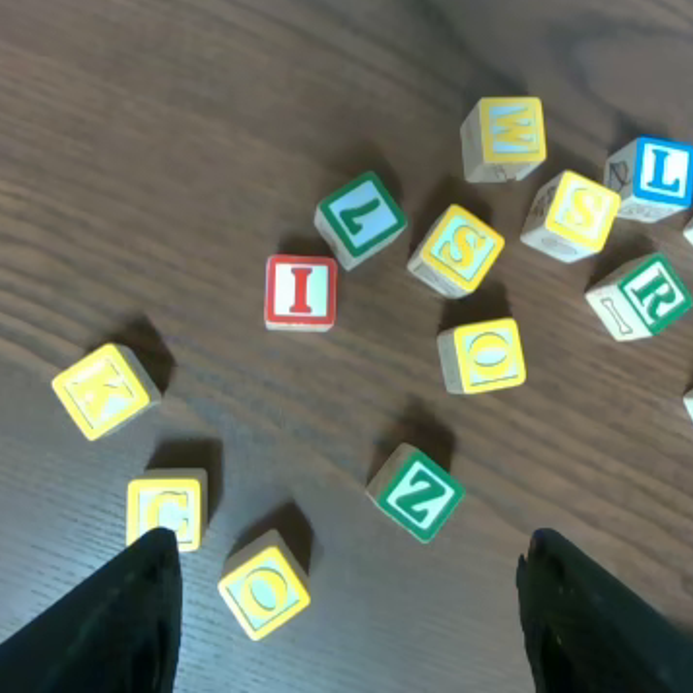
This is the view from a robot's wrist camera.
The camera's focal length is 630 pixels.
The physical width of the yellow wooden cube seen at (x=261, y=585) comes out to 0.033 m.
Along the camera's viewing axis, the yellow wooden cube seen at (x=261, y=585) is 0.263 m out.
